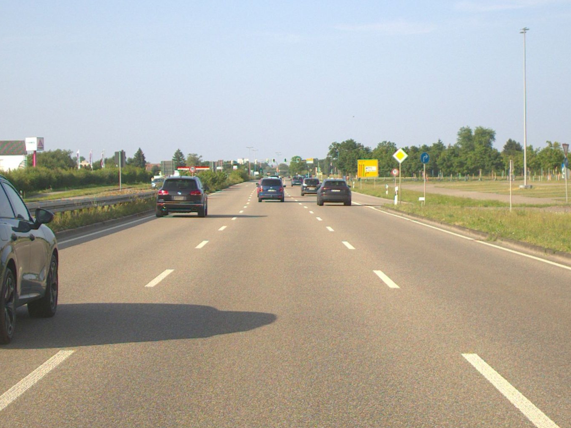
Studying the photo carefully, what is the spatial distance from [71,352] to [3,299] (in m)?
1.24

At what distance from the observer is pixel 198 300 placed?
1840cm

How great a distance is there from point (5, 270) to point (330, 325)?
13.6 ft

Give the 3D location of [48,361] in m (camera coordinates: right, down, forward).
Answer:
(-1.99, 1.23, 12.16)

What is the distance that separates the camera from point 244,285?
2093 cm

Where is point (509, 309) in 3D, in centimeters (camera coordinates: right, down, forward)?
(274, 116, 1764)

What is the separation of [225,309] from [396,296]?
118 inches

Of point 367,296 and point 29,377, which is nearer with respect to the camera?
point 29,377

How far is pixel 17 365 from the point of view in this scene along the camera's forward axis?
12.0 metres

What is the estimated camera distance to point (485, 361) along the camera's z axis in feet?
41.1

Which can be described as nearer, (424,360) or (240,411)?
(240,411)

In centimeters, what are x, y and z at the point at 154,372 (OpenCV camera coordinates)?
(-104, 126, 1161)

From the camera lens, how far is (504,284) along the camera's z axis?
70.5ft

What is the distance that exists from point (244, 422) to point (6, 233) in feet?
13.3

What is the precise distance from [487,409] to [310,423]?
4.62 feet

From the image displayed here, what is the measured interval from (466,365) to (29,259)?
4384mm

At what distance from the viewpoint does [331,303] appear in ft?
59.4

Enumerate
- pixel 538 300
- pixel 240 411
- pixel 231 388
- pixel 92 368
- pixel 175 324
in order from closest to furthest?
pixel 240 411 < pixel 231 388 < pixel 92 368 < pixel 175 324 < pixel 538 300

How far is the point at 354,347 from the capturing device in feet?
43.8

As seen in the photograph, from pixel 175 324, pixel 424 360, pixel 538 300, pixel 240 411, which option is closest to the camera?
pixel 240 411

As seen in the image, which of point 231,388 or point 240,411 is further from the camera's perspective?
point 231,388

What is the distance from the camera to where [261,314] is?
16371 millimetres

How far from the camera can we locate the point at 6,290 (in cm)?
1229
